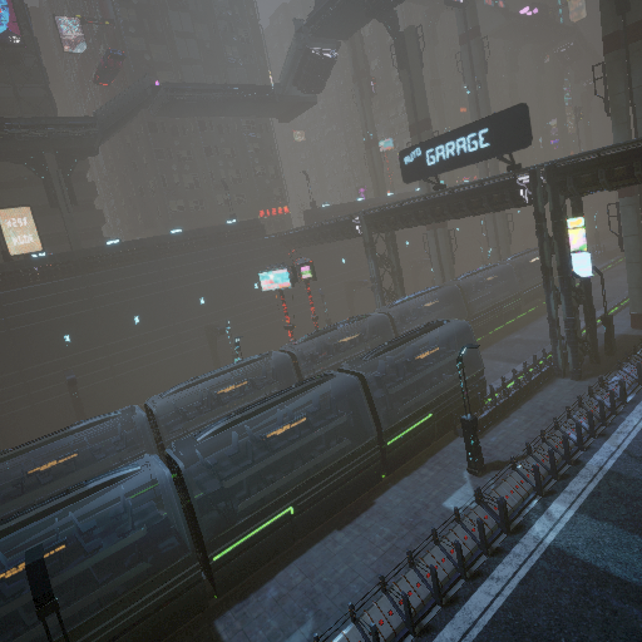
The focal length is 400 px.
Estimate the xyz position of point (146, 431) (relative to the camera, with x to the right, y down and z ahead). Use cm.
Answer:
(-848, 528, 1919)

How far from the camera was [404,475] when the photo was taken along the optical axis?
723 inches

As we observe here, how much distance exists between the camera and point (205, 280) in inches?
1484

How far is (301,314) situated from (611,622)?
35842 millimetres

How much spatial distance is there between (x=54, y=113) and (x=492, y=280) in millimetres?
44420

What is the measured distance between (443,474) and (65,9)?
76741 mm

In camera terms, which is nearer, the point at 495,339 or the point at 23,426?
the point at 23,426

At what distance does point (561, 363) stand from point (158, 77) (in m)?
49.6

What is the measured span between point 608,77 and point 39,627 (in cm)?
3793

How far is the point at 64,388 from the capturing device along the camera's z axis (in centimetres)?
3108

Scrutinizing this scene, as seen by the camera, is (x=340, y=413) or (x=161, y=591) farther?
(x=340, y=413)

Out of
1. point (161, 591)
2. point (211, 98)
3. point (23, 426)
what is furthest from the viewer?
point (211, 98)

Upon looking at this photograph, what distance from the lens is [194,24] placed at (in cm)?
4662

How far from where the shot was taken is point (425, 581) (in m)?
12.5

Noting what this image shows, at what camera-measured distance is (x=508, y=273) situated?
38.0m

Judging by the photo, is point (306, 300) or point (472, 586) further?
point (306, 300)

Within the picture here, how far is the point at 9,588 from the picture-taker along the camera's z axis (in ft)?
35.2

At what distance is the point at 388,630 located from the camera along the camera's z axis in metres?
11.5

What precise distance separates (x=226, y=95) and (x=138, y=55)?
506 inches

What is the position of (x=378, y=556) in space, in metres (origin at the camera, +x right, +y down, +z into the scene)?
(1.89, 7.97, 14.42)

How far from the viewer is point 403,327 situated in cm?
2951

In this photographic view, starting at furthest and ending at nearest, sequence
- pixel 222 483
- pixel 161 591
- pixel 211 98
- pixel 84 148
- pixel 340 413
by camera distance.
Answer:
pixel 211 98, pixel 84 148, pixel 340 413, pixel 222 483, pixel 161 591

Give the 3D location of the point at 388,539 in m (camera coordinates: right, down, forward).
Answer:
(2.33, 7.74, 15.04)
